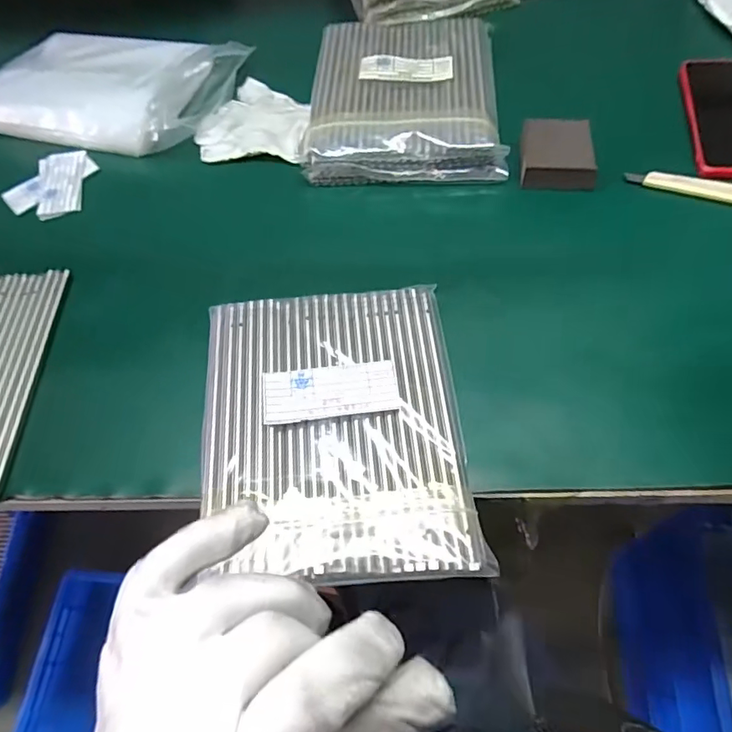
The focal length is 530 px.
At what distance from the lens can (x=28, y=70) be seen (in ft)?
1.94

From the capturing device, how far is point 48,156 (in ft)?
1.86

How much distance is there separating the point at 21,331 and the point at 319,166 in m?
0.31

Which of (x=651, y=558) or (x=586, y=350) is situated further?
(x=651, y=558)

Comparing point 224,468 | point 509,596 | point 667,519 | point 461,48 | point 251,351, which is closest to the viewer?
point 224,468

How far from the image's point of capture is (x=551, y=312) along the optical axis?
1.434 feet

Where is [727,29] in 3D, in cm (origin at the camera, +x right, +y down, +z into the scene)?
(38.0, -35.3, 58.1)

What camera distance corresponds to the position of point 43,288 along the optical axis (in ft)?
1.54

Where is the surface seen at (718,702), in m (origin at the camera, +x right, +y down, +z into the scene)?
(0.432, 0.414, 0.644)

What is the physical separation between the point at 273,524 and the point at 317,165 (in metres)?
0.34

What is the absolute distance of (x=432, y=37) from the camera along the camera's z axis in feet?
1.89

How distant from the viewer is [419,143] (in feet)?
1.62

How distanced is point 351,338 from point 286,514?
147 mm

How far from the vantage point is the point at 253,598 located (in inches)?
6.64

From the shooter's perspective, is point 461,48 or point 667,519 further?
point 667,519

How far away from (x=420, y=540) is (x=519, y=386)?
0.14 metres

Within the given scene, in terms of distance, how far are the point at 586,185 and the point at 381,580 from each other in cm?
37.9

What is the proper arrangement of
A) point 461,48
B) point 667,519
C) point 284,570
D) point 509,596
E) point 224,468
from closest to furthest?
1. point 284,570
2. point 224,468
3. point 509,596
4. point 461,48
5. point 667,519

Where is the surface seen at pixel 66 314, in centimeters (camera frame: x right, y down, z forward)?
(-26.7, -4.5, 46.1)

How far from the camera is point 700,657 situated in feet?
2.29

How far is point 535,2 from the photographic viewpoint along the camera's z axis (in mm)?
651

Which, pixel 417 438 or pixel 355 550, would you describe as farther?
pixel 417 438

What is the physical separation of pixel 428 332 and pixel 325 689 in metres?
0.30
